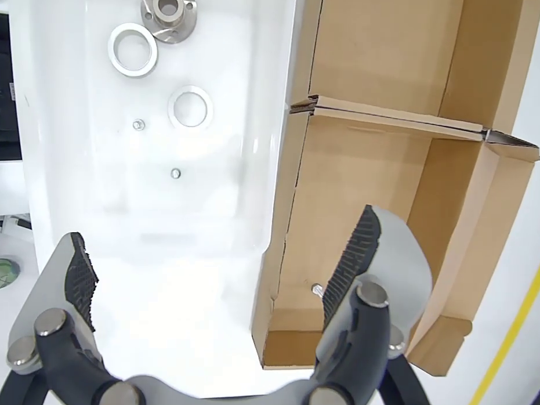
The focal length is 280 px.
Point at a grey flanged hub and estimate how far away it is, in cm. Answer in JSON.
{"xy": [168, 10], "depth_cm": 26.7}
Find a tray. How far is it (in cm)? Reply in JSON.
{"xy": [55, 153], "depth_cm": 30.6}
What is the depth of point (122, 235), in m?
0.347
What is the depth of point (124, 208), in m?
0.336
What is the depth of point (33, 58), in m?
0.275
